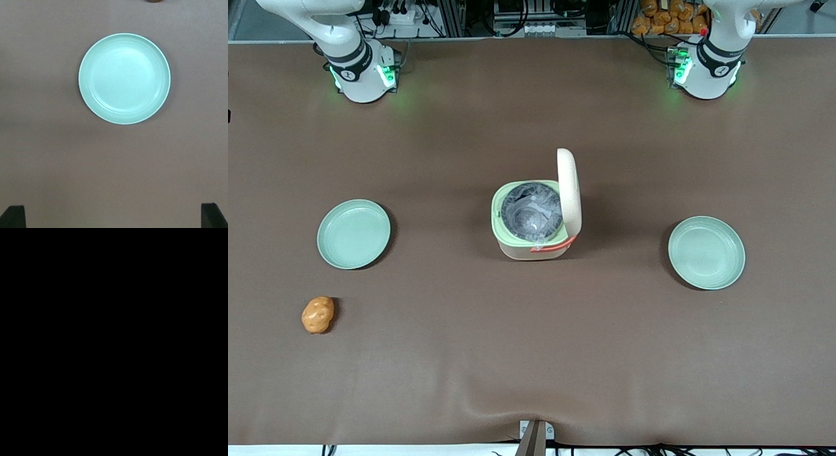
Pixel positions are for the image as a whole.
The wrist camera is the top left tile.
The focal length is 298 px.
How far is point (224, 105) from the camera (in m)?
0.677
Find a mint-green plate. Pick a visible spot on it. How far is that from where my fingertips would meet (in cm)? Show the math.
Where the fingertips would meet: at (116, 201), depth ≈ 15.5 cm
Mint-green plate: at (125, 77), depth ≈ 65.3 cm
Forward = object depth − fingertip depth = 65.3 − 15.5 = 49.8 cm
Right of the fingertips ≈ -1.2 cm
Down from the fingertips ≈ -10.0 cm
Distance = √(forward² + right² + down²) = √(49.8² + (-1.2)² + (-10.0)²) = 50.8 cm
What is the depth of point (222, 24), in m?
0.642
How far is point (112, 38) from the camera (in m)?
0.628
